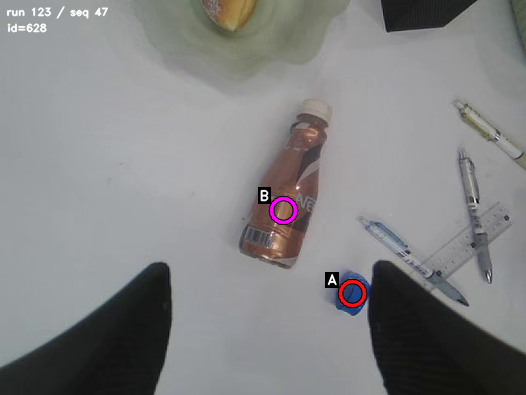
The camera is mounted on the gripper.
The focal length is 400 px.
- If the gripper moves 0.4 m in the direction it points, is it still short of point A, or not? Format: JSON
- {"result": false}
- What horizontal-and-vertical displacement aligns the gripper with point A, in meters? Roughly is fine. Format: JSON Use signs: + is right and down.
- {"right_m": 0.08, "down_m": 0.16}
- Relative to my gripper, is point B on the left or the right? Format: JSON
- {"result": "right"}
